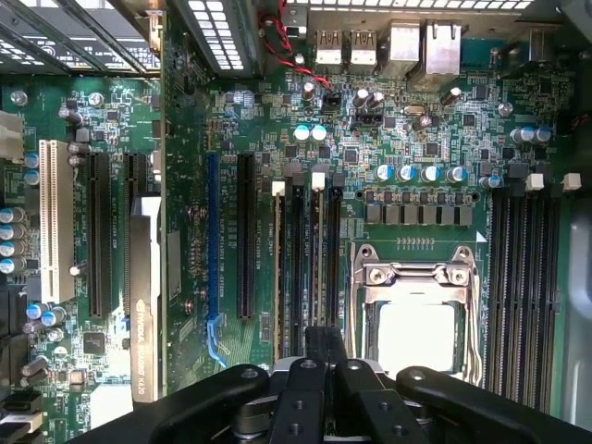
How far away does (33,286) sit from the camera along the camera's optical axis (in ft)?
0.65

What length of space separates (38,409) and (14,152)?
0.476 feet

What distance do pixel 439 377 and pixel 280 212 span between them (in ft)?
0.38

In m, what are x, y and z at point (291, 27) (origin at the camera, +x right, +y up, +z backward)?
(-0.002, 0.096, -0.174)

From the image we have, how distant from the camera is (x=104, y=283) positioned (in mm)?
200

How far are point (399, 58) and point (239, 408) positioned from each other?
0.542 feet

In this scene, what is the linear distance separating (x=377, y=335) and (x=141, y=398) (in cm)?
12.4

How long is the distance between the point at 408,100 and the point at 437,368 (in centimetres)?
15.2

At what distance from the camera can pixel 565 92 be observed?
206mm

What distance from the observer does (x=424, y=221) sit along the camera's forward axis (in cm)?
20.1

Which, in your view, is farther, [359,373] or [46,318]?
[46,318]

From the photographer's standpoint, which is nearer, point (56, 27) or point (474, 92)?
point (56, 27)

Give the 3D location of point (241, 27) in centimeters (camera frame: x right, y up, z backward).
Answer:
(-2.1, 8.0, -14.5)

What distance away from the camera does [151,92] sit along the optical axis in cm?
20.1

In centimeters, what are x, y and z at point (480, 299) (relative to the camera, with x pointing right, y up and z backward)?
(10.7, -4.2, -20.9)

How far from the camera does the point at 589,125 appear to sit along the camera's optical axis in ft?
0.64

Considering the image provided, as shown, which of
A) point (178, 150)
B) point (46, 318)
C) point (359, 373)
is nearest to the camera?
point (359, 373)

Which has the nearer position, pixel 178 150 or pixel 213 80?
pixel 178 150

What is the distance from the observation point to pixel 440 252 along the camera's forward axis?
20.7 cm

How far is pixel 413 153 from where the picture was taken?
204 mm

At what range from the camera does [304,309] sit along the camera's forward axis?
205mm

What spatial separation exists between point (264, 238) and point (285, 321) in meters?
0.05

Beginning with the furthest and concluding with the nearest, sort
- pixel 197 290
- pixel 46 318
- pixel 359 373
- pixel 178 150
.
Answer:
pixel 46 318 > pixel 197 290 > pixel 178 150 > pixel 359 373
